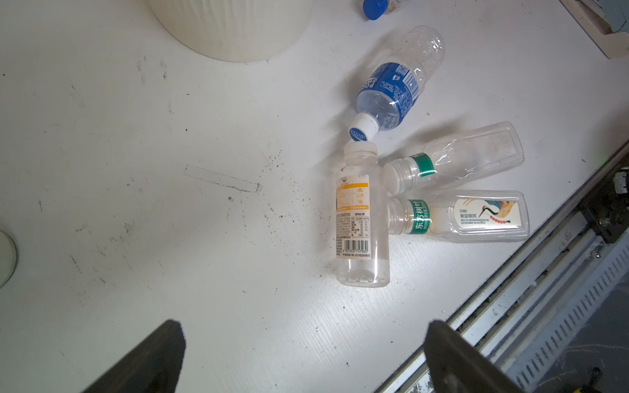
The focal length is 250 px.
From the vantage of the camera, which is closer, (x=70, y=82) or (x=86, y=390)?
(x=86, y=390)

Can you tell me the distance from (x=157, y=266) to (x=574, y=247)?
0.57 metres

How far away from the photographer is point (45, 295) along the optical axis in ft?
0.77

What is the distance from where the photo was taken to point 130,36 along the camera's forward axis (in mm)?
289

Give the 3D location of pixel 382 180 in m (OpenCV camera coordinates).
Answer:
(0.074, -0.016, 0.276)

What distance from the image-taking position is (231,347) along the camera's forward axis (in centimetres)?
26.5

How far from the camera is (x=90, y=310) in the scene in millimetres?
241

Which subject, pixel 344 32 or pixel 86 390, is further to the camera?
pixel 344 32

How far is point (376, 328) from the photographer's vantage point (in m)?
0.30

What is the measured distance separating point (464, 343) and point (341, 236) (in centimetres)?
19.0

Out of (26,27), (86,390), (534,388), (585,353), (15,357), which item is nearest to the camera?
(86,390)

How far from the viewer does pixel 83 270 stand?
24.5cm

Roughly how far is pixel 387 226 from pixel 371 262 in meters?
0.04

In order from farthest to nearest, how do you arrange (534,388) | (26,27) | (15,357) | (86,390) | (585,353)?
(585,353) > (534,388) > (26,27) > (15,357) > (86,390)

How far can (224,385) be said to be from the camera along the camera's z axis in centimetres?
25.8

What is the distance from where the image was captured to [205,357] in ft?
0.85

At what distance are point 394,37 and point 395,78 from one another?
0.13m

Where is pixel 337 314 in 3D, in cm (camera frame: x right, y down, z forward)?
(2.7, 13.0, 29.5)

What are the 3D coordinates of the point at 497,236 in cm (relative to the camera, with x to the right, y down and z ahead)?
(20.6, 4.2, 28.8)

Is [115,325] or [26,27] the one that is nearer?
[115,325]

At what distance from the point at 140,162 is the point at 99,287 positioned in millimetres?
127

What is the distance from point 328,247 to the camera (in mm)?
305

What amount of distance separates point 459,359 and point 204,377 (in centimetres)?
27.2
